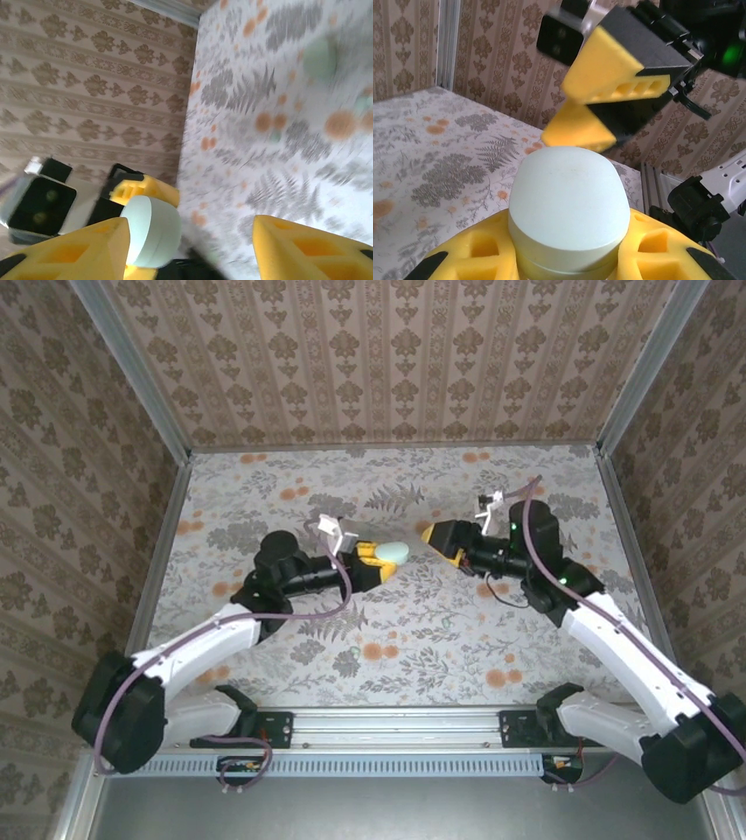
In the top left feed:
A ruler laid along the pale green blob at (319,59) would read about 2.6 in.
For the pale green blob at (319,59), the width is 1.8 in.
The pale green blob at (319,59) appears at a camera distance of 12.7 in.
